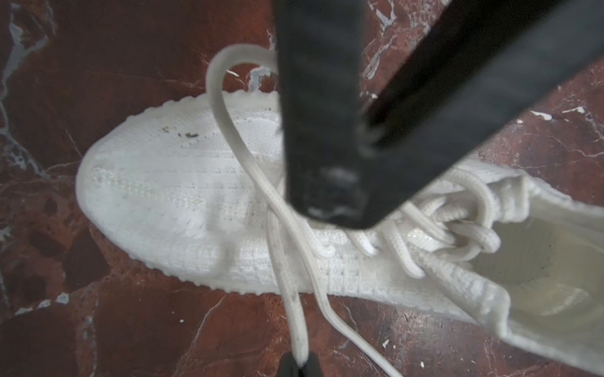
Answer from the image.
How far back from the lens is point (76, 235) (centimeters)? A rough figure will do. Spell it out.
Fifteen centimetres
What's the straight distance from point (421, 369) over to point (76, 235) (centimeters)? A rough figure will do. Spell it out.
Twenty-one centimetres
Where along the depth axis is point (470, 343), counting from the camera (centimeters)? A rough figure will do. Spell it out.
Seventeen centimetres
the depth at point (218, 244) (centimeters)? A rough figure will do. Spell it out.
Twelve centimetres
